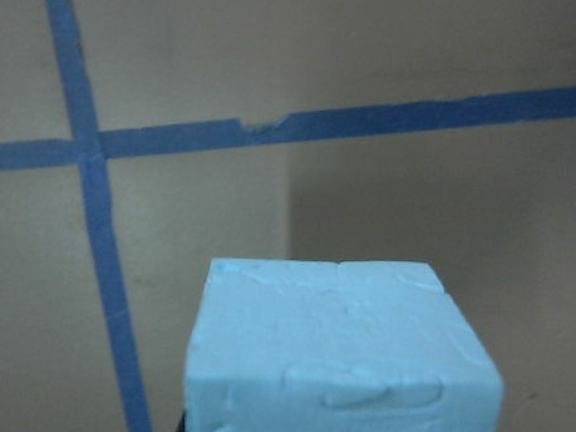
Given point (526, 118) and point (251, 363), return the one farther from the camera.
point (526, 118)
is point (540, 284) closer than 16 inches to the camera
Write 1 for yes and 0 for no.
1
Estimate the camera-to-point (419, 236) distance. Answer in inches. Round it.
8
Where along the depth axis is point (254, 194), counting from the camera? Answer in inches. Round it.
8
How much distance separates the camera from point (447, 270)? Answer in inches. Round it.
8
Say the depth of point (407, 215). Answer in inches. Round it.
8
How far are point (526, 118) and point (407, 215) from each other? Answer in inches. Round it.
2
